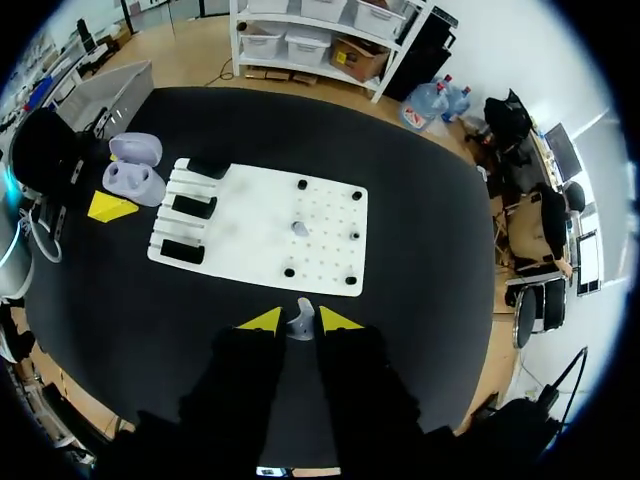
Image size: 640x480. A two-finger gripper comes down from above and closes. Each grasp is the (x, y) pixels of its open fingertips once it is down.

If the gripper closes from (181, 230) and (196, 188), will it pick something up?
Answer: Yes

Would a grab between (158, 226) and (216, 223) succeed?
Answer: No

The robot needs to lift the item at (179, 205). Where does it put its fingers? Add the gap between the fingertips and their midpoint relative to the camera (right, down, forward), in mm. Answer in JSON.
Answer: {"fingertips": [[193, 225], [202, 195]], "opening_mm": 42, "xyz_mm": [-143, -30, 248]}

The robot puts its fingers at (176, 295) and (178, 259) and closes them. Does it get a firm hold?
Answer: No

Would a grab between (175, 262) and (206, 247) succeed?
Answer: No

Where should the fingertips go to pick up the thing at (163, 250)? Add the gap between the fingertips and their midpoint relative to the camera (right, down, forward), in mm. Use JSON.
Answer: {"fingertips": [[183, 270], [190, 237]], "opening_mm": 43, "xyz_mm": [-151, 26, 234]}

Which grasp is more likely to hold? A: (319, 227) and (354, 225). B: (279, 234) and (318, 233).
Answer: B

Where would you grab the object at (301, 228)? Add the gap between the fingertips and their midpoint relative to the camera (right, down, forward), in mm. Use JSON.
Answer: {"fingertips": [[284, 232], [313, 230]], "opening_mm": 37, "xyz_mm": [-11, -2, 266]}

